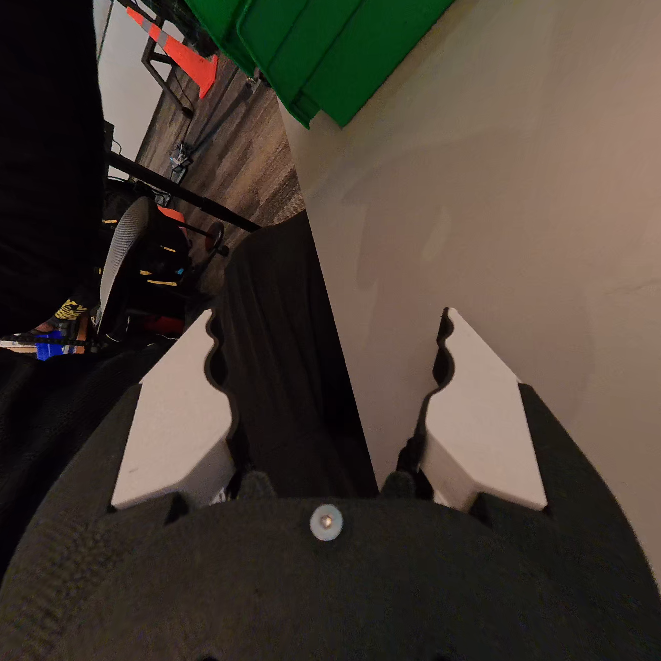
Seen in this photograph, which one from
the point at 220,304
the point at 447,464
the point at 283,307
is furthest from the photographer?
the point at 220,304

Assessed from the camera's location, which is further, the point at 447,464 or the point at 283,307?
the point at 283,307

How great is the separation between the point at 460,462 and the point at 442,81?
234 millimetres

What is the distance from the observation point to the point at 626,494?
10.2 cm

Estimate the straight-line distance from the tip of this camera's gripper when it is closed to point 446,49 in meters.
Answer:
0.193

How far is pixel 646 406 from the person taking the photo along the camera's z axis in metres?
0.103

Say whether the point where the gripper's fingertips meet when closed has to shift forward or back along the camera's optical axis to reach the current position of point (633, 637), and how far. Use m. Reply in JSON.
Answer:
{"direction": "back", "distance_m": 0.112}

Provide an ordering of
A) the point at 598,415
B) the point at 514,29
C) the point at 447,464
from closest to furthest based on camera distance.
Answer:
the point at 447,464
the point at 598,415
the point at 514,29

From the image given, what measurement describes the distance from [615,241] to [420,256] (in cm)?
8.6

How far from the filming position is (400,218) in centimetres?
18.9

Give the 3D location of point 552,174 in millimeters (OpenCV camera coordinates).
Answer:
(107, -75, 133)

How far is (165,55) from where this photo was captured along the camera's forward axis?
2.862 metres

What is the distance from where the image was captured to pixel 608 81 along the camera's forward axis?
125 millimetres

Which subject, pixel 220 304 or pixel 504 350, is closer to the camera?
pixel 504 350

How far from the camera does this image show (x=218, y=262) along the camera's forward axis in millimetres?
1989

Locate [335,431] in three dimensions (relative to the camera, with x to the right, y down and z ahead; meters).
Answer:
(0.004, 0.076, 0.208)

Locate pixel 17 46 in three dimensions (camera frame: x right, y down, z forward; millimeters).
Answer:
(-192, -174, 170)

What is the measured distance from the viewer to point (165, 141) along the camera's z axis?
12.165 ft

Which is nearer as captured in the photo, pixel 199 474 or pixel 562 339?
pixel 199 474

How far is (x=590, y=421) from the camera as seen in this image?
11.2cm

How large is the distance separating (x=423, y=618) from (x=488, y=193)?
17.7 cm

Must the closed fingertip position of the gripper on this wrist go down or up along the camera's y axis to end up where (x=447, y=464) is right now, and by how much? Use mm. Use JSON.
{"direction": "down", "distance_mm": 46}

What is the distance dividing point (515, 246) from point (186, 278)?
7.811 ft

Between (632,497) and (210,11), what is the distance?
31.1 cm

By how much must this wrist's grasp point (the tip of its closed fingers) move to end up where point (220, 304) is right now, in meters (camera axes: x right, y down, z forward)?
(-0.137, -0.018, 0.193)

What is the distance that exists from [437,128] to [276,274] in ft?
0.614

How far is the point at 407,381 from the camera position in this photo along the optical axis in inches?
6.59
